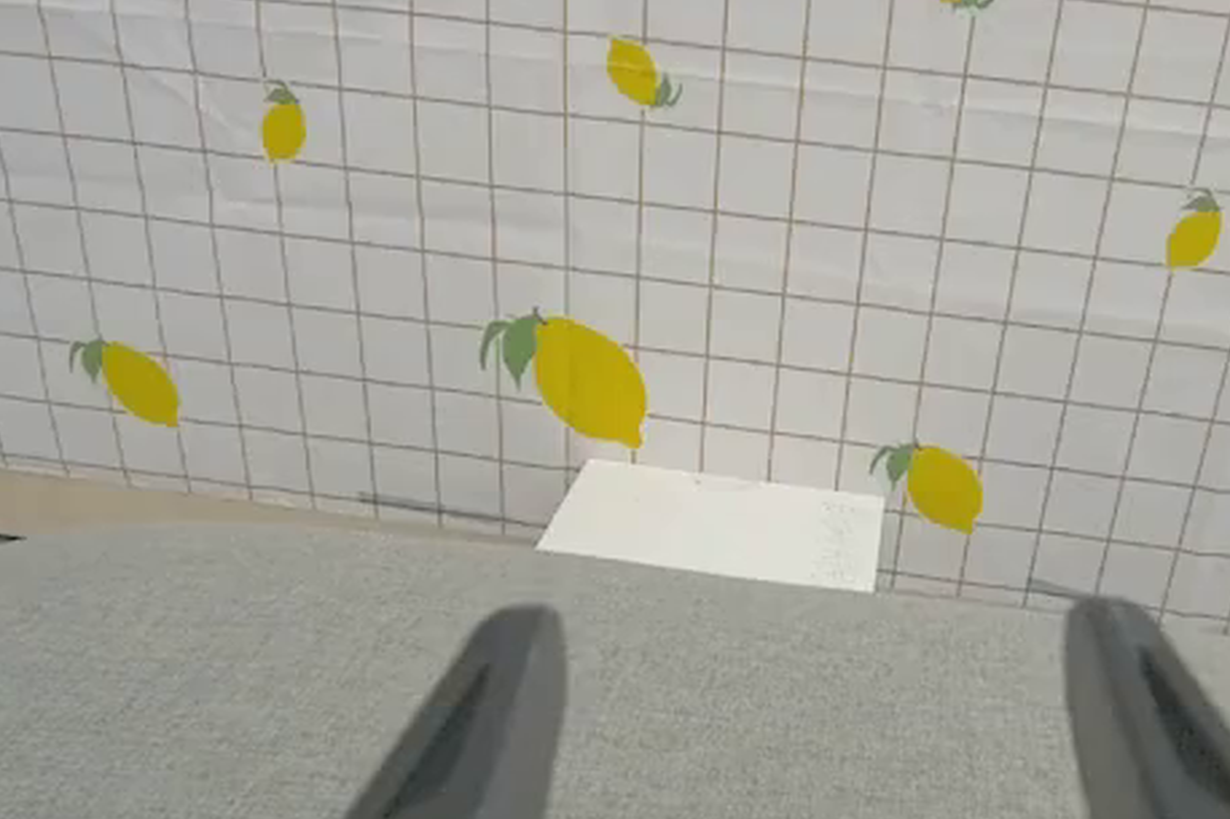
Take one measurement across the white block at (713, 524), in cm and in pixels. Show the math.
Actual size ≈ 22.0 cm
Opposite edges: (559, 504), (879, 546)
Apparent size = √((879 - 559)² + (546 - 504)²) = 323 px
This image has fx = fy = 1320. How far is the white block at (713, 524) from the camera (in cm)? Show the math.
Depth = focal length · actual size / apparent size = 1320 · 22.0 / 323 = 89.9 cm
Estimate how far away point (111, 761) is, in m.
0.339
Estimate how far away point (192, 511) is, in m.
1.029
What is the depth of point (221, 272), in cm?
92.0
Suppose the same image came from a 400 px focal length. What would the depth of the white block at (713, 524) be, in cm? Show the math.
Depth = focal length · actual size / apparent size = 400 · 22.0 / 323 = 27.2 cm
